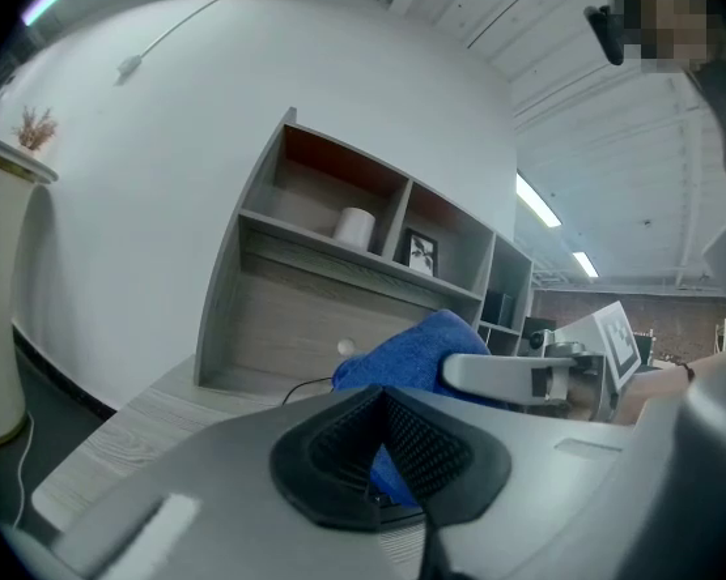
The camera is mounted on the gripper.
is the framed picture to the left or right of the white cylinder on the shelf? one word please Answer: right
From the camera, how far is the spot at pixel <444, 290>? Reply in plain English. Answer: The depth is 0.515 m.
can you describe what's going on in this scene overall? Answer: a gripper is working at a light wood-grain desk with a shelf unit built above it, and there's a blue cloth just past its jaws. another gripper-like device with a black and white marker on it is on the right, next to someone's arm. the room has pale walls, a white ceiling with strip lights, and some dried plants off to the left.
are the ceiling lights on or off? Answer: the ceiling lights are on.
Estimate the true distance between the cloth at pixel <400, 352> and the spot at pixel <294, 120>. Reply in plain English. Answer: Estimated: 0.502 m.
